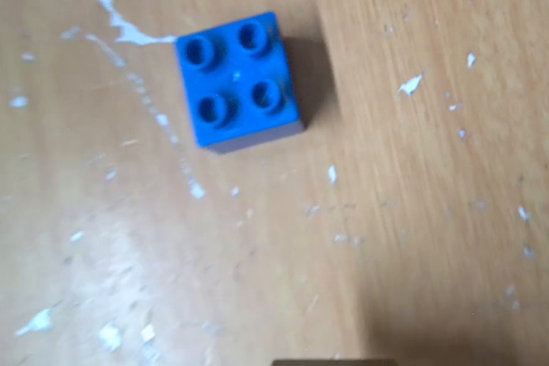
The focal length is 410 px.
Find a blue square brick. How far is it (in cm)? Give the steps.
Location: (235, 70)
Opposite edges: (187, 97), (289, 71)
Apparent span = √((289 − 187)² + (97 − 71)²) = 105 px
Real span ≈ 3.0 cm
Distance = focal length × real span ÷ apparent span = 410 × 3.0 ÷ 105 = 11.7 cm
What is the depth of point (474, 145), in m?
0.13
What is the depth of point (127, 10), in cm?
13.9
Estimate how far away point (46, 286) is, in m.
0.14
